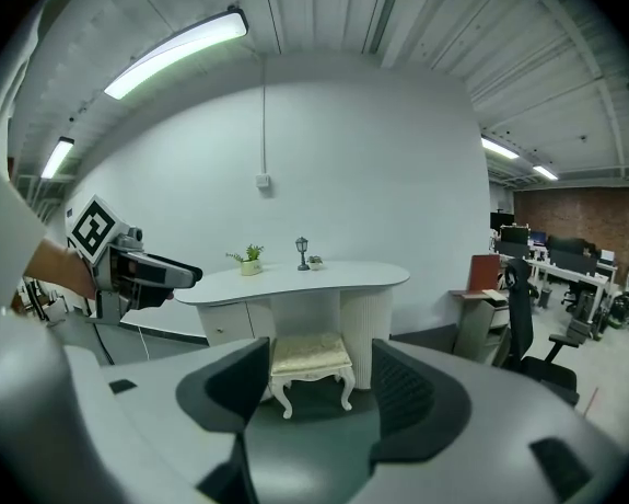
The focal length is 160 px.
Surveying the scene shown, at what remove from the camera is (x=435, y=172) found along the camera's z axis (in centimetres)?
107.9

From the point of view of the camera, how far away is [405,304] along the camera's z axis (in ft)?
4.080

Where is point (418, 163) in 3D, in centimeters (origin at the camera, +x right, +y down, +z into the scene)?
(79.9, -68.8, 107.5)

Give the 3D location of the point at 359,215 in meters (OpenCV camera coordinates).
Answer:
(0.318, -0.262, 1.140)

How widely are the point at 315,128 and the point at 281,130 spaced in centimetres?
24.7

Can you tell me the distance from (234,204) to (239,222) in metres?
0.143

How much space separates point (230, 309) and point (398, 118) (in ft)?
5.593

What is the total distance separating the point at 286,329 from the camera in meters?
1.251

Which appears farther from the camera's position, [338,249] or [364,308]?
[338,249]

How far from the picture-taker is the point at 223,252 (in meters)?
1.187

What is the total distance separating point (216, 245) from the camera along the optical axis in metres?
1.179

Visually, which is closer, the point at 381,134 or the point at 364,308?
the point at 364,308

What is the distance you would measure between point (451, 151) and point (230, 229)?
191.8 centimetres

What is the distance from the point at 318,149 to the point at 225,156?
2.305 ft

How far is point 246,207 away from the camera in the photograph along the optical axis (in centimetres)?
113.8

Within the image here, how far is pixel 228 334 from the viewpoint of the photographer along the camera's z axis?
669 mm

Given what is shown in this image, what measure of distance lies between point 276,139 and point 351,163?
0.574 meters

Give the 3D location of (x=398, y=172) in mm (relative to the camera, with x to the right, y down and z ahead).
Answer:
(622, -594, 1090)

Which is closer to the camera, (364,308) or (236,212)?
(364,308)

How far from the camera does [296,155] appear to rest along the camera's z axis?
108.3cm

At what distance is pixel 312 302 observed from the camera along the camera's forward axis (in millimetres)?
1210
